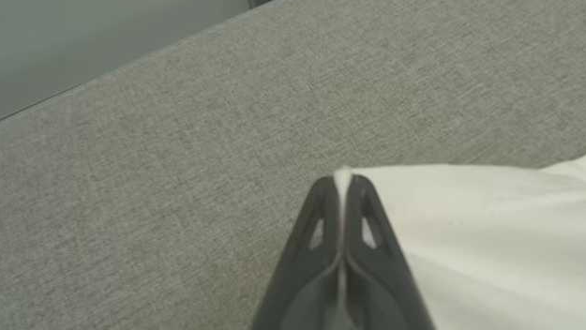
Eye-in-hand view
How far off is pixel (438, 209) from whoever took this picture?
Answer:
About 15.1 cm from the camera.
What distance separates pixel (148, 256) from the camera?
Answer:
Looks like 15.3 cm.
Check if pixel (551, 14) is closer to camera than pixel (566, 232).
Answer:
No
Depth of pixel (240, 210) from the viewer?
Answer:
Estimated at 15.9 cm.
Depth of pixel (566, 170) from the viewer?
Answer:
It's 16.0 cm away.
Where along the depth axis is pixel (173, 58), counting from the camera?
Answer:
20.2 cm from the camera.
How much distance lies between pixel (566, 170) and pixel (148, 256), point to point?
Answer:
The distance is about 15.0 cm.
